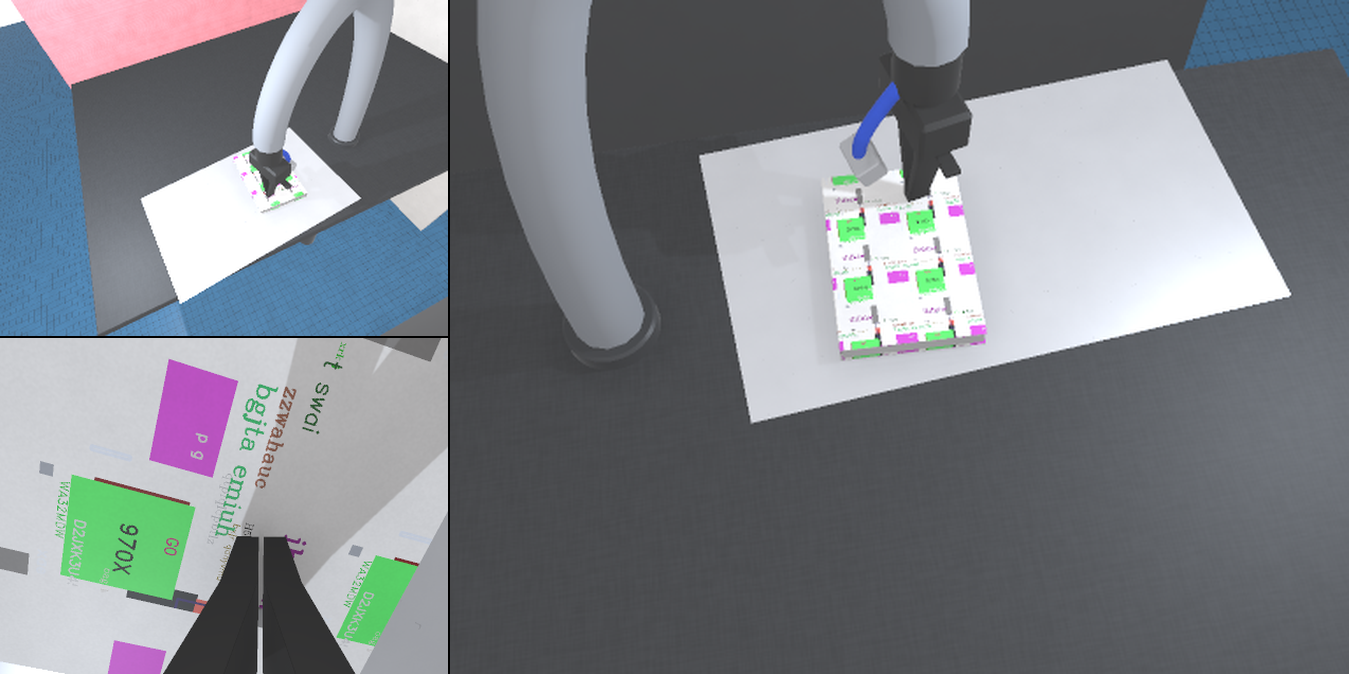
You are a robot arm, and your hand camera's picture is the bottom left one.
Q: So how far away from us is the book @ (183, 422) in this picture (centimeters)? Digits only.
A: 7.7
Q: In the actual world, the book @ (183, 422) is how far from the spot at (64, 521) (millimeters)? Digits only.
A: 36
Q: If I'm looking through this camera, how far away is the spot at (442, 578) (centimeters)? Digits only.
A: 10.9
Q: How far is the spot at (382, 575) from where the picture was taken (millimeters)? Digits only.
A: 87
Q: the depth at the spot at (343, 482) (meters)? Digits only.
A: 0.079
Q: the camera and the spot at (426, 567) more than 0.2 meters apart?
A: no
